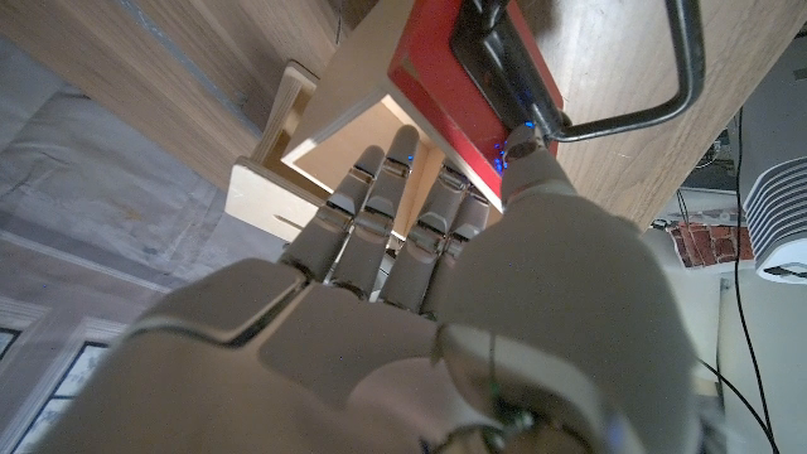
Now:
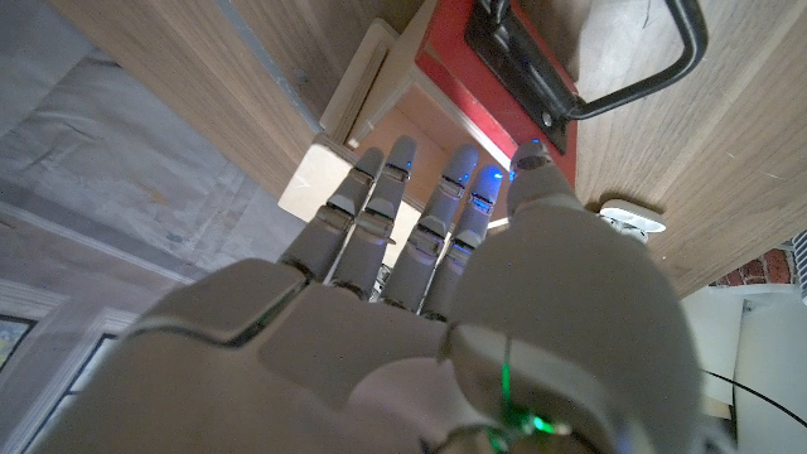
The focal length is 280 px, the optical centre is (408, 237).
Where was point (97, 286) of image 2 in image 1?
[77, 298]
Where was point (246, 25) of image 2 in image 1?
[188, 59]
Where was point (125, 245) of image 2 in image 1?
[102, 259]
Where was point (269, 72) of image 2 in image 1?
[215, 96]
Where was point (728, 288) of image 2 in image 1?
[703, 268]
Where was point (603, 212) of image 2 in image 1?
hidden
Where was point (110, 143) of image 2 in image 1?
[84, 167]
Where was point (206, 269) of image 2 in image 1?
[183, 278]
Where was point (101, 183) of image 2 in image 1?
[77, 204]
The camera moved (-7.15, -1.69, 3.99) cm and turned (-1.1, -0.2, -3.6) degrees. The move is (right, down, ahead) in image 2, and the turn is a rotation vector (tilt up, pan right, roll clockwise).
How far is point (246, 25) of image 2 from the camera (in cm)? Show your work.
Same point in image 1: (188, 59)
Lens distortion: small, but non-square pixels can throw off triangulation
Depth by eye ≈ 24.6 cm
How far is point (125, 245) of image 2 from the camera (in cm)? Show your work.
Same point in image 1: (102, 259)
Lens distortion: small
Without the rotation = (102, 259) rotated by (1.1, 0.2, 3.6) degrees = (104, 234)
Shift in x = 104 − 125 = -21 px
Pixels from centre = 104 − 408 = -304 px
Depth = (focal length × move right − pixels from centre × move ahead) / shift = (280 × (-7.15) − (-304) × 3.99) / (-21) = (-2002 − (-1212.96)) / (-21) = -789.04 / (-21) = 37.6 cm
